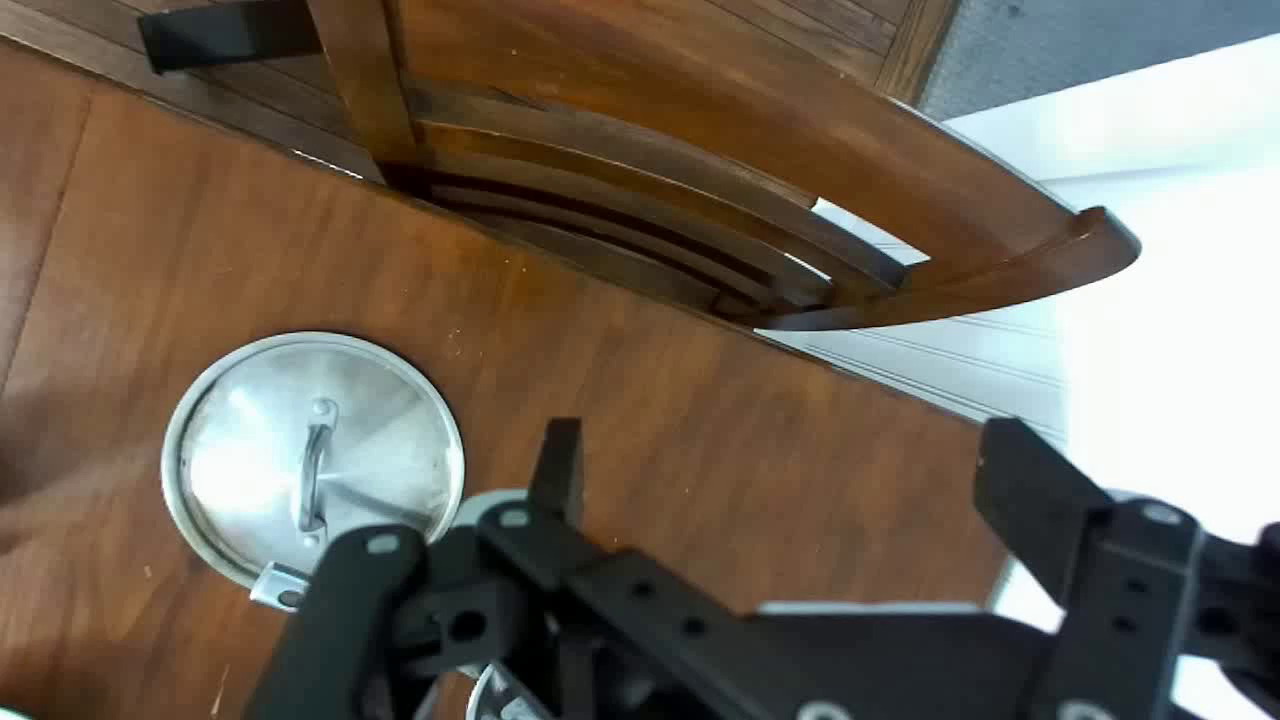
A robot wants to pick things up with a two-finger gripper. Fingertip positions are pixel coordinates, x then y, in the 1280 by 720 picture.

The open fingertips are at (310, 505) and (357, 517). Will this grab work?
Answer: No

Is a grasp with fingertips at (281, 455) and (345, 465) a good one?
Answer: Yes

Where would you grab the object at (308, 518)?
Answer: [[285, 466], [337, 470]]

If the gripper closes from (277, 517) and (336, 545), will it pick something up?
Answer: No

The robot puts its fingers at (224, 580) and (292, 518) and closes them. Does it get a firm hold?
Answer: No

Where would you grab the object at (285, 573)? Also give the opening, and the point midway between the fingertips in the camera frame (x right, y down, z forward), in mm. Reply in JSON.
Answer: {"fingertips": [[252, 558], [312, 584]], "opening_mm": 43, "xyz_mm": [-249, 144, 506]}

